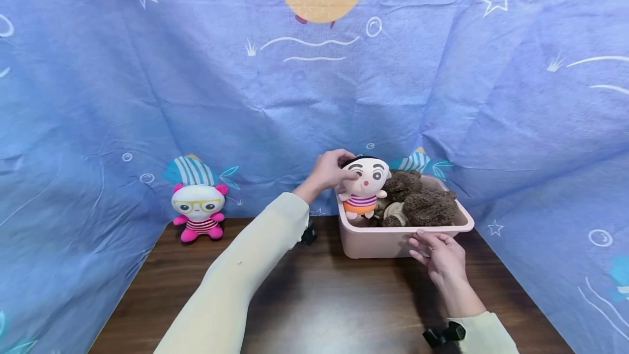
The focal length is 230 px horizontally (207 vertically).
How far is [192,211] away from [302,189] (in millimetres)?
366

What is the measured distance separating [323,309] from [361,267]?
0.510ft

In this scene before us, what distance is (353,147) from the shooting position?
618 mm

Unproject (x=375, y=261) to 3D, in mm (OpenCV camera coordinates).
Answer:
(171, 258, 634)

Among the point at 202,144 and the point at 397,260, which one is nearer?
the point at 202,144

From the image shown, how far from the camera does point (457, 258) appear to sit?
0.45 m

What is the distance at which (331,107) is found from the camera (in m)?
0.53

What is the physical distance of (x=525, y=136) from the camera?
0.42 m

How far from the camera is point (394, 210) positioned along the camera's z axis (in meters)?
0.60

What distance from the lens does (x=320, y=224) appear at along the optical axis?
0.77 metres

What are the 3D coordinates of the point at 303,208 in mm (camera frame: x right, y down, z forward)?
(-20, 62, 405)

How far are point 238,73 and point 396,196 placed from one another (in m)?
0.50

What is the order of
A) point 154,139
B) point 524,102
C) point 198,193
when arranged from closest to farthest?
point 524,102 → point 154,139 → point 198,193

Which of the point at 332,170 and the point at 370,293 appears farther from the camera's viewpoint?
the point at 370,293

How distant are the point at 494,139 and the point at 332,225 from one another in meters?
0.51

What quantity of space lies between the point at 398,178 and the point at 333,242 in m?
0.28

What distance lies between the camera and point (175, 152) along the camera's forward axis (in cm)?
58.5

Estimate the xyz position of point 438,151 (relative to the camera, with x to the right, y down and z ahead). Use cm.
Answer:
(34.1, -7.9, 62.6)

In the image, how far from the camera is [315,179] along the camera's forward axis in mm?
450

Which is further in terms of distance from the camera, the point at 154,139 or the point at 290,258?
the point at 290,258

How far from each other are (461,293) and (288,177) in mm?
470

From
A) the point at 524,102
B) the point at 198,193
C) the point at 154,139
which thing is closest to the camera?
the point at 524,102

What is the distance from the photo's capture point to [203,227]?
67.2cm
